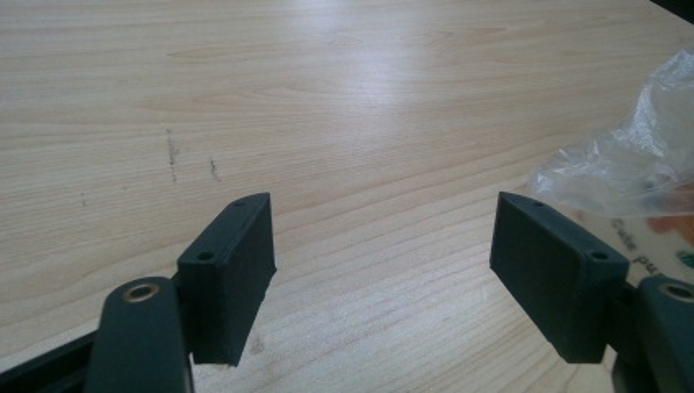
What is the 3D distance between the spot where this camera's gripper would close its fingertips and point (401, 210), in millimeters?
95

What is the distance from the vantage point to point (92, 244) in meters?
0.165

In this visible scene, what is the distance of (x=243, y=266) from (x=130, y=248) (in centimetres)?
11.9

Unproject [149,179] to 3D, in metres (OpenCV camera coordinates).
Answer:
(-0.107, -0.010, 0.192)

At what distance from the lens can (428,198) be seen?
214 mm

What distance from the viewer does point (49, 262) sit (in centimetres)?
15.7

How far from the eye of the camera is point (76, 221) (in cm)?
17.0

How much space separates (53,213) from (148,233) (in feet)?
0.153

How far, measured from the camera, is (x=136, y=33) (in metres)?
0.270

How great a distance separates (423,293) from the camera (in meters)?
0.175

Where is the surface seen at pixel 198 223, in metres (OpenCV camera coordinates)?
(-0.075, 0.014, 0.180)

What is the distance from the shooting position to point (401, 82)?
283 mm

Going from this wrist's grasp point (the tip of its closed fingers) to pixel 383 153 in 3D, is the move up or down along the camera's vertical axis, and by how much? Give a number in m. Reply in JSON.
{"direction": "up", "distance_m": 0.036}

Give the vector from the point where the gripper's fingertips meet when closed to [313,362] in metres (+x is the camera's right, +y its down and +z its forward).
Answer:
(-0.024, 0.062, 0.035)

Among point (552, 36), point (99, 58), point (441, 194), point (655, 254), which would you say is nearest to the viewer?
point (655, 254)

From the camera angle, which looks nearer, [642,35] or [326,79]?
[326,79]

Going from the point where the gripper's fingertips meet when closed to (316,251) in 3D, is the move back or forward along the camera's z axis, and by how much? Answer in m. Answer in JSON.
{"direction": "forward", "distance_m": 0.067}

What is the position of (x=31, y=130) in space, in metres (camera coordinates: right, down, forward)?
(-0.179, -0.038, 0.200)

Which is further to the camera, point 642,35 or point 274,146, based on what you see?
point 642,35

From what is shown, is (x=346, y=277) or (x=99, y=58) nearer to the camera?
(x=346, y=277)

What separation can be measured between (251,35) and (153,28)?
0.075m

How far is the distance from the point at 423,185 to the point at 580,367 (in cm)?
12.0

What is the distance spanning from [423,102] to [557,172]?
0.365 ft

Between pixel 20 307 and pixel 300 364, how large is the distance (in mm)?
117

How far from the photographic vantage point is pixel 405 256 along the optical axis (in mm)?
187

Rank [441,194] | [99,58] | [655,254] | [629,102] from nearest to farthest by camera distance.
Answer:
[655,254], [441,194], [99,58], [629,102]

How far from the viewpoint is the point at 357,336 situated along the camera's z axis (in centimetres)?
15.8
